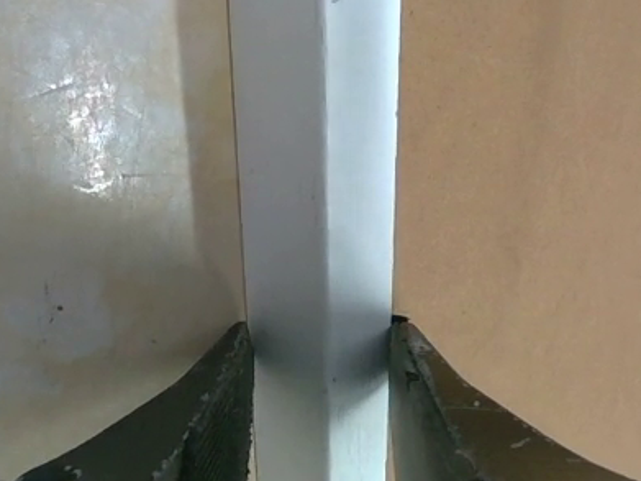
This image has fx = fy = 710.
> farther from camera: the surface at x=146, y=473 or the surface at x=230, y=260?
The surface at x=230, y=260.
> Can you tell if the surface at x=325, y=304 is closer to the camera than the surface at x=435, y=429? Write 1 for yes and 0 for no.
0
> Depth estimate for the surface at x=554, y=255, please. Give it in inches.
8.3 in.
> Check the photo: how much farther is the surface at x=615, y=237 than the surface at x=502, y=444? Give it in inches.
5.9 in.
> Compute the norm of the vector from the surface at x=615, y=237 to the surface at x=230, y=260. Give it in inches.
5.8 in.
